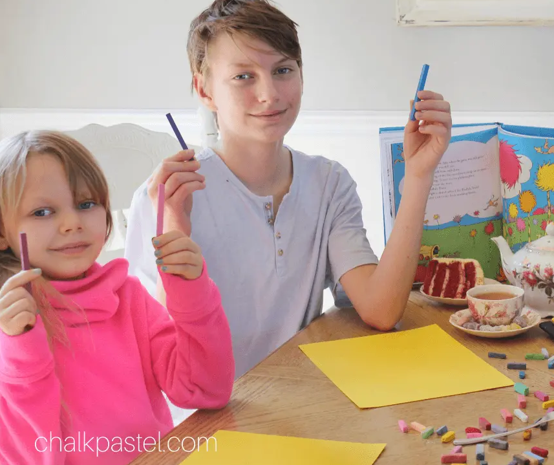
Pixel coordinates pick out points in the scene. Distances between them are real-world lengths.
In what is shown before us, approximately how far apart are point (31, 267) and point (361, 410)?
18.0 inches

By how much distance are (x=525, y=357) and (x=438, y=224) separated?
0.43 meters

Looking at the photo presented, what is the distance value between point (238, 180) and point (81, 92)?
1655 mm

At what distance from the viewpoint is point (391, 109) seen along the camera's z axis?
245cm

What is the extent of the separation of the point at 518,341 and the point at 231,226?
0.55 metres

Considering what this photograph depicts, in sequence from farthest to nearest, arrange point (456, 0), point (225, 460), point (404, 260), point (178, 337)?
point (456, 0)
point (404, 260)
point (178, 337)
point (225, 460)

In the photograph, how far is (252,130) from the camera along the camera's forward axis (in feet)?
4.20

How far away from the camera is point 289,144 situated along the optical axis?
2.66 meters

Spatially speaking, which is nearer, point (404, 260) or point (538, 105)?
point (404, 260)

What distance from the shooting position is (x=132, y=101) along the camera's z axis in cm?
270

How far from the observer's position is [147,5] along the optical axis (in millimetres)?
2619

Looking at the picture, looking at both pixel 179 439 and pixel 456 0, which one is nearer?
pixel 179 439

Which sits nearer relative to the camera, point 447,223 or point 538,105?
point 447,223

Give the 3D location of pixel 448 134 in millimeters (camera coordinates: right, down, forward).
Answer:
(294, -168, 1196)

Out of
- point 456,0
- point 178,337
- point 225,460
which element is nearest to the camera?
point 225,460

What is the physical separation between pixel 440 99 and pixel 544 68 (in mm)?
1265

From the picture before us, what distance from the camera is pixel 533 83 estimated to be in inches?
90.4

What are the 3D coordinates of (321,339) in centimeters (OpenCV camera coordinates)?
(7, 17, 110)

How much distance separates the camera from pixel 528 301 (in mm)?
1187

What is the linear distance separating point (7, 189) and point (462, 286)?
0.78 m

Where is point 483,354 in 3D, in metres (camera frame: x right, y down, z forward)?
(0.30, 0.18, 1.02)

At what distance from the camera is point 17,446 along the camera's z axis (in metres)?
0.83

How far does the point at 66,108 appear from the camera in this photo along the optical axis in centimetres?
279
